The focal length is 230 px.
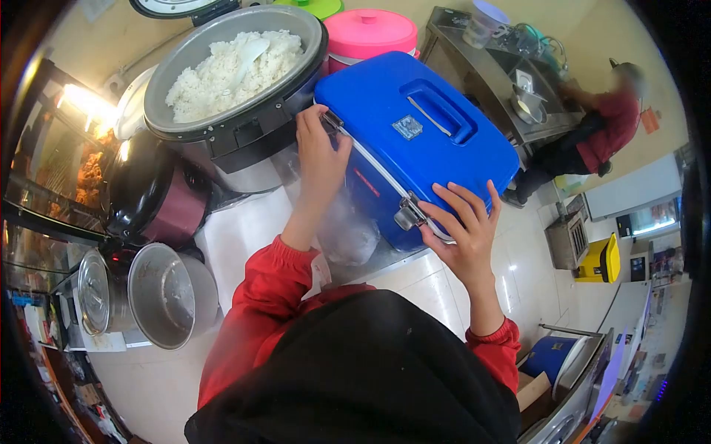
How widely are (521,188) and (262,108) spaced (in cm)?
185.5

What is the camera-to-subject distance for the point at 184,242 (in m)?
0.448

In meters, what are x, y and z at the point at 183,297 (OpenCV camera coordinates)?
(-0.423, 0.196, 0.441)

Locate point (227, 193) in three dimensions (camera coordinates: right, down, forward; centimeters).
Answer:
(-34.0, -7.3, 56.7)

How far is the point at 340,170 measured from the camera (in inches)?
11.37

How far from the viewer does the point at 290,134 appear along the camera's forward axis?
1.010 ft

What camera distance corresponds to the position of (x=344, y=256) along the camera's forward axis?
0.482m

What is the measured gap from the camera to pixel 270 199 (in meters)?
0.543

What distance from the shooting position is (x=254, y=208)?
53.3 cm

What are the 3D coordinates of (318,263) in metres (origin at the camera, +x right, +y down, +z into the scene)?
(-0.072, 0.098, 0.504)

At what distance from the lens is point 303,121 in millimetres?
276

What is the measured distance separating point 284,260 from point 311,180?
11.2 cm

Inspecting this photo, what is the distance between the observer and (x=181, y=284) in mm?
451

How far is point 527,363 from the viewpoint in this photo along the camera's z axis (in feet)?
3.217
